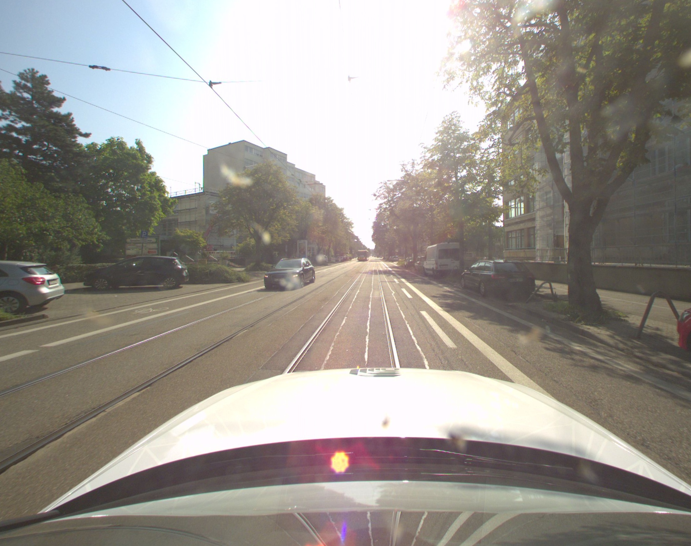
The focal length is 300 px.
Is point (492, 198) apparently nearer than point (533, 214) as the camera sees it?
Yes

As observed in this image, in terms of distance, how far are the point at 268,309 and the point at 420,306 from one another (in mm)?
4408

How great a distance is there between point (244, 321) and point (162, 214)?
1189 inches

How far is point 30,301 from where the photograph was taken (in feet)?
29.8

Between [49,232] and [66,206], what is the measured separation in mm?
1859

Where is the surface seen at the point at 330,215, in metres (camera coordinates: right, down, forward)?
(-2.74, -11.41, 60.24)

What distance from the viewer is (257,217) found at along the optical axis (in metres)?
29.9

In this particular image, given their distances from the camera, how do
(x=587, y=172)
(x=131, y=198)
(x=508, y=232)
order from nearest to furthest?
(x=587, y=172) → (x=131, y=198) → (x=508, y=232)

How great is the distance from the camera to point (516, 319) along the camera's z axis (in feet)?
23.8

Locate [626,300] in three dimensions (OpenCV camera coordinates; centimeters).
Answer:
(858, 83, 863)

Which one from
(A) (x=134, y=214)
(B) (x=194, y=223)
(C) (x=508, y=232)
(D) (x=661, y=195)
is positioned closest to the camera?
(D) (x=661, y=195)

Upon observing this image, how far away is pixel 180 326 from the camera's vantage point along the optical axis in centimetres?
705

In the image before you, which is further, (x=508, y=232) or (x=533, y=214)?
(x=508, y=232)

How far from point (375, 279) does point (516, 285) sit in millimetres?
10102

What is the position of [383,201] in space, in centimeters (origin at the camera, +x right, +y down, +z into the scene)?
(509, -944, 3955)

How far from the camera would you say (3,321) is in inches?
300

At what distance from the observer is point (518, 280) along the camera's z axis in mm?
10578

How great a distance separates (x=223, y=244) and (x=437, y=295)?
48.1 m

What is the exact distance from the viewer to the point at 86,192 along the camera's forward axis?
2829 cm

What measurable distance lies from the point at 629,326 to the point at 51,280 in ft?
48.6

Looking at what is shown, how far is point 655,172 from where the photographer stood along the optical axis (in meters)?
16.1

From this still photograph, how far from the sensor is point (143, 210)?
27.7 meters

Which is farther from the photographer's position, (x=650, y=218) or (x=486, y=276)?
(x=650, y=218)
